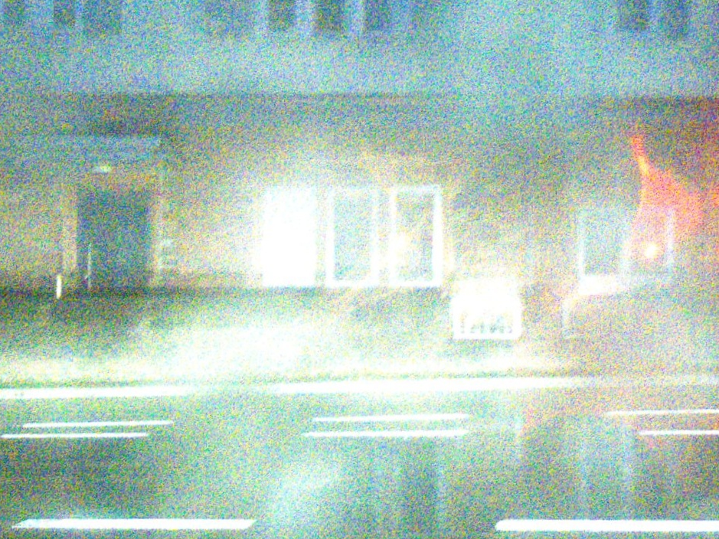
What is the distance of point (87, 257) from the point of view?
783 inches

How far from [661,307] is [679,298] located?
26cm

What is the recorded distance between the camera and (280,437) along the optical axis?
1674 cm

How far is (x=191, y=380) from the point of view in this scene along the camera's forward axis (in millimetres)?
16191

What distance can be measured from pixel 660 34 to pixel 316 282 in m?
6.54

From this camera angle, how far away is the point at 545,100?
63.9 feet

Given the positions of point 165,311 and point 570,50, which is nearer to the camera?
point 165,311

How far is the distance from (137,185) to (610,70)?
25.2 ft

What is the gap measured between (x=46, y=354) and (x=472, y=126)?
7.32 metres

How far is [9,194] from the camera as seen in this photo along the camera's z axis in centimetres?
1988

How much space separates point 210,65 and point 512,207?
517 cm

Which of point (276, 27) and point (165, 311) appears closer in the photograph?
point (165, 311)

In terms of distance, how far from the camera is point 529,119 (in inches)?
766

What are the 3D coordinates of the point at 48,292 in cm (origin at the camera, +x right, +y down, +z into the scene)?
(-495, 35, 1975)

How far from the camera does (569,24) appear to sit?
19.5 metres

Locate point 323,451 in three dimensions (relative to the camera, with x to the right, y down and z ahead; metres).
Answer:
(-0.57, 2.75, 19.55)

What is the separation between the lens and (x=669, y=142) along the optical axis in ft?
63.9

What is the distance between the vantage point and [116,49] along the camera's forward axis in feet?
64.6

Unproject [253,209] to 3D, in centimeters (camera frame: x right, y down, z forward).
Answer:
(-167, -90, 1949)

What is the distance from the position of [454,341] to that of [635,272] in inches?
173
